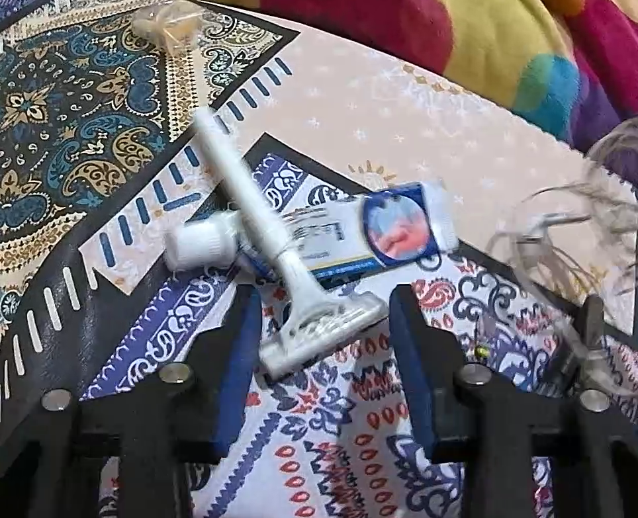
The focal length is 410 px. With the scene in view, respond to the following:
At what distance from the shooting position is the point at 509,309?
5.71 inches

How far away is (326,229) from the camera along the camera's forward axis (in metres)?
0.14

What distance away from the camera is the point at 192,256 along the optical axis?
0.399 ft

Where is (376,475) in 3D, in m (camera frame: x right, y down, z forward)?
(0.017, 0.069, 0.114)

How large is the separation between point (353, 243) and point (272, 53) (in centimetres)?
11.6

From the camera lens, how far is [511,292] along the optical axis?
148 millimetres

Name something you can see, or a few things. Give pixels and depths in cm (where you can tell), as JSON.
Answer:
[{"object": "white toothpaste tube", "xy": [325, 232], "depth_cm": 14.0}, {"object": "small clear wrapper", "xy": [170, 24]}, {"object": "white disposable razor", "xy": [259, 225], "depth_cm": 12.6}]

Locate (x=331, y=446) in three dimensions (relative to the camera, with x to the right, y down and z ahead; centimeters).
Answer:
(0.3, 5.8, 11.6)

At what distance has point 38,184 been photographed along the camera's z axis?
0.451 feet

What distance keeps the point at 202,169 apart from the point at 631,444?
15.9 cm

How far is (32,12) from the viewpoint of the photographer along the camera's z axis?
0.608 feet

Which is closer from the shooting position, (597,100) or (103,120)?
(103,120)

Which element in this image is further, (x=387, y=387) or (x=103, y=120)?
(x=103, y=120)

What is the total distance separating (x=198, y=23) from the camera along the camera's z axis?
19.4 centimetres

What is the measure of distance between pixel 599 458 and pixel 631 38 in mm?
309

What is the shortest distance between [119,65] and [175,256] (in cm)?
12.6

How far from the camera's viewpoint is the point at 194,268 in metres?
0.13

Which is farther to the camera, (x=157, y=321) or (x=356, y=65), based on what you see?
(x=356, y=65)
